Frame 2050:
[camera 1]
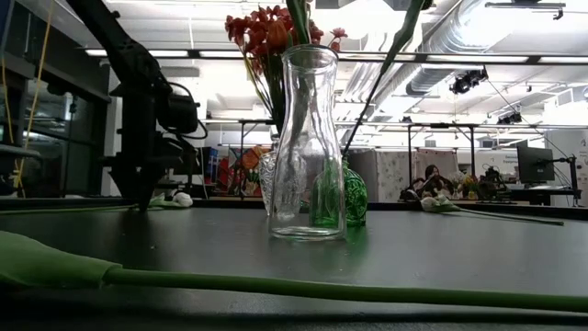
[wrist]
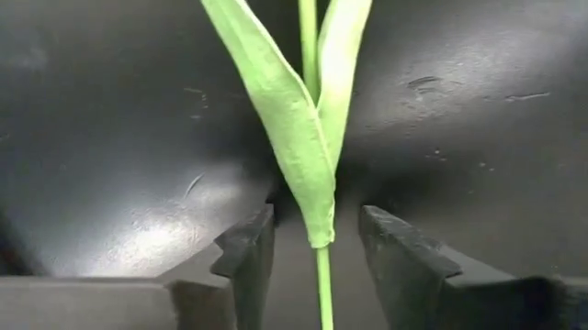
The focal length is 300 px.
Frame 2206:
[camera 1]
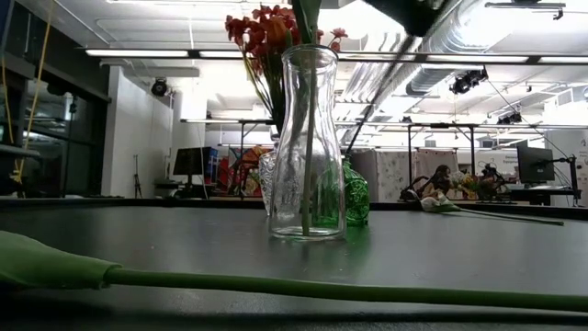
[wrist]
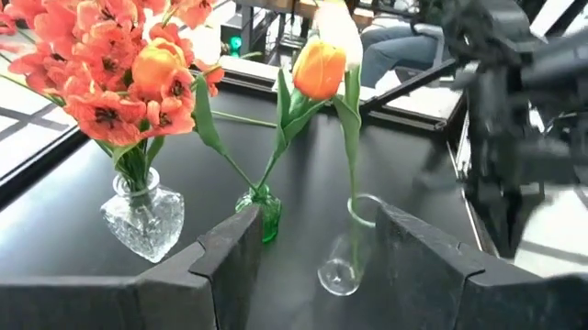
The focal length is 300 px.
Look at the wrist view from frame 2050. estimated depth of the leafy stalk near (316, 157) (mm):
91
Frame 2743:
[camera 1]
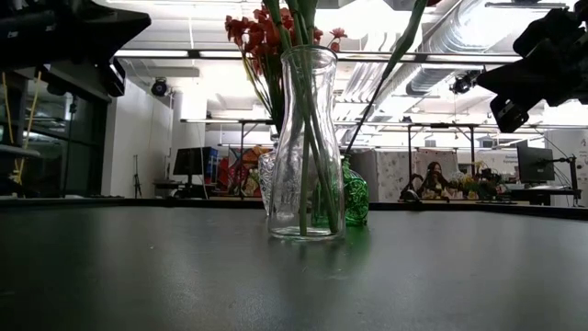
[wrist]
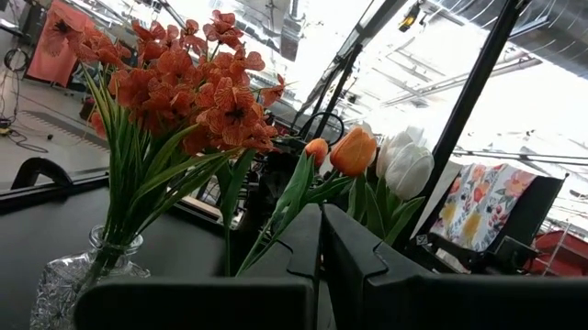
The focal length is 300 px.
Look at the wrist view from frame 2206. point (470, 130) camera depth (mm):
332
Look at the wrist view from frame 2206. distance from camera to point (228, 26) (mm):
2109
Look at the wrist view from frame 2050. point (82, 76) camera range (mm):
101
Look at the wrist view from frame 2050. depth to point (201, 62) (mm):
97
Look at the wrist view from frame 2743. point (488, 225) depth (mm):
2737
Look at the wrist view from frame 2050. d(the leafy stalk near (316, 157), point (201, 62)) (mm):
49
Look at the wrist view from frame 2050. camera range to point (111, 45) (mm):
98
